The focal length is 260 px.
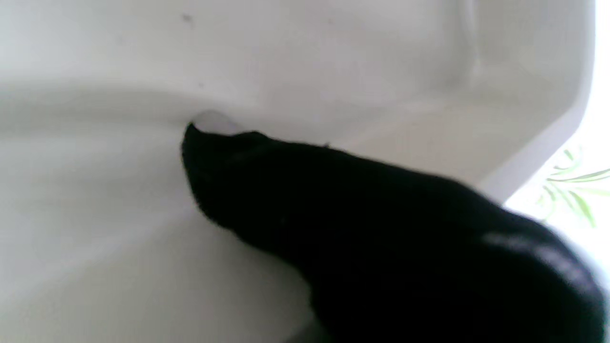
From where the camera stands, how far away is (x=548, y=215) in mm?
250

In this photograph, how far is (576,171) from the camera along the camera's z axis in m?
0.229

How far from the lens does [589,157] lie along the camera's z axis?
0.727ft

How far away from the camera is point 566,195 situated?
23.7cm

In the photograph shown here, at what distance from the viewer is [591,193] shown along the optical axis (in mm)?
224

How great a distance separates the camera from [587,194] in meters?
0.226
